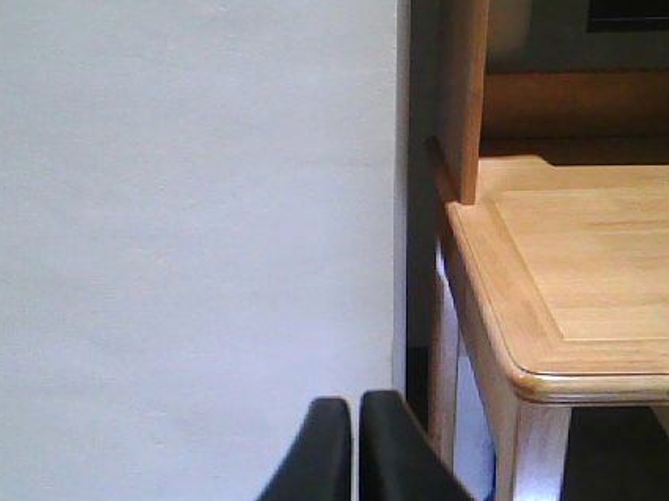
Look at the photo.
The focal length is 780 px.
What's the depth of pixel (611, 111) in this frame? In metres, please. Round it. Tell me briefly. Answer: From the viewpoint of this photo, pixel (611, 111) is 0.95 metres away.
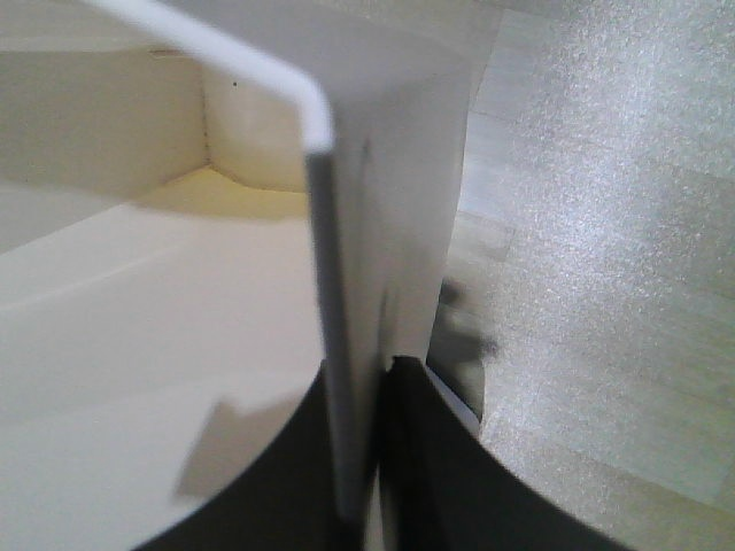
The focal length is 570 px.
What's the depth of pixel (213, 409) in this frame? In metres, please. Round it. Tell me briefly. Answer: From the viewpoint of this photo, pixel (213, 409) is 0.23 metres away.
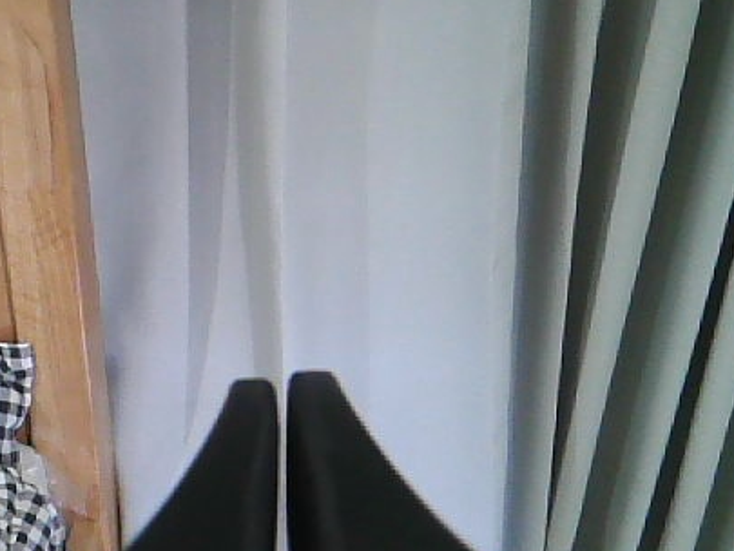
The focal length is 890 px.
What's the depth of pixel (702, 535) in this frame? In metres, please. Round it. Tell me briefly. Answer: From the viewpoint of this photo, pixel (702, 535) is 1.28 metres away.
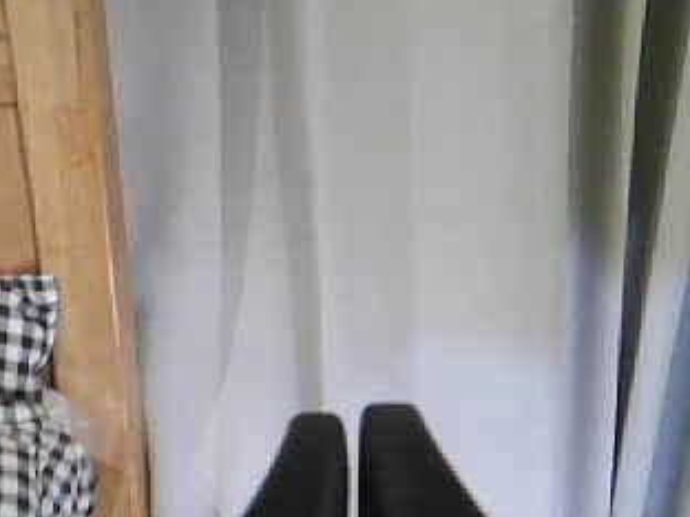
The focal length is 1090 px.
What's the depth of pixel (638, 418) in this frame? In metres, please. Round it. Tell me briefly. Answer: From the viewpoint of this photo, pixel (638, 418) is 1.22 metres away.
